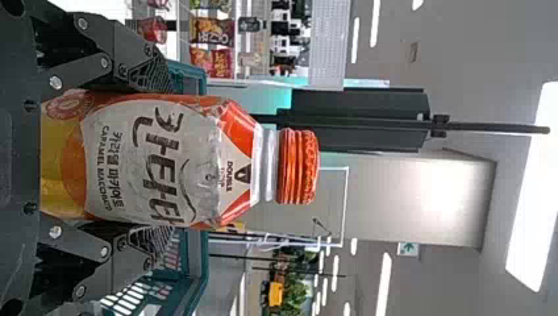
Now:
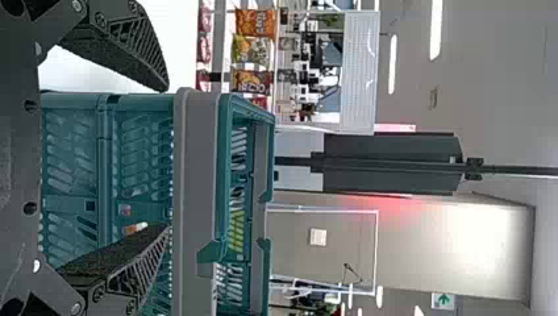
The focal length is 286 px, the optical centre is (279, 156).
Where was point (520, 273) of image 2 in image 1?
[476, 223]
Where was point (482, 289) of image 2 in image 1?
[441, 238]
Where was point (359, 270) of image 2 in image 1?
[328, 224]
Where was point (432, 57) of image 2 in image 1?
[415, 7]
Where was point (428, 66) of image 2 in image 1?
[410, 17]
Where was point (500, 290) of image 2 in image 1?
[457, 238]
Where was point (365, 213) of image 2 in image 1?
[334, 170]
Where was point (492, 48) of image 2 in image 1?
out of view
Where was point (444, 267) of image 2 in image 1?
[408, 220]
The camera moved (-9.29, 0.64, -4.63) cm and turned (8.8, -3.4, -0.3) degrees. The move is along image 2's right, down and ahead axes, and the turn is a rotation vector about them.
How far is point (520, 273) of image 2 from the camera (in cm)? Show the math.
Same point in image 1: (476, 223)
Lens distortion: small
Corrected for the turn = (476, 223) rotated by (-8.8, 3.4, 0.3) degrees = (513, 277)
Parallax in x = 513 - 520 = -7 px, too small to triangulate
Estimated depth: about 204.4 cm
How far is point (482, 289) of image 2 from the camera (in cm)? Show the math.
Same point in image 1: (441, 238)
Lens distortion: small
Corrected for the turn = (441, 238) rotated by (-8.8, 3.4, 0.3) degrees = (474, 293)
Parallax in x = 474 - 482 = -8 px, too small to triangulate
Estimated depth: about 209.1 cm
